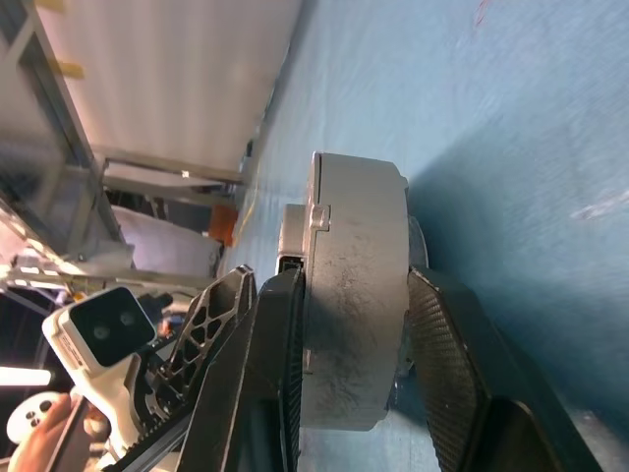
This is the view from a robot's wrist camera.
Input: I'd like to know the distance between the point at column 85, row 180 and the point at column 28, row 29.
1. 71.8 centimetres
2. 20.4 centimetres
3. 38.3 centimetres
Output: 3
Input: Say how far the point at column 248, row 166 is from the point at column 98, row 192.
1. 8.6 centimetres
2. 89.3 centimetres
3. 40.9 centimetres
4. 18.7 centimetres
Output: 3
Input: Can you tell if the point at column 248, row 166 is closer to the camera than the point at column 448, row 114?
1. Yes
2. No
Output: 2
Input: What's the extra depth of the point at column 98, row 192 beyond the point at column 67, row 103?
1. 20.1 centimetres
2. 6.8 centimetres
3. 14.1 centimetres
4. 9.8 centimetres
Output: 1
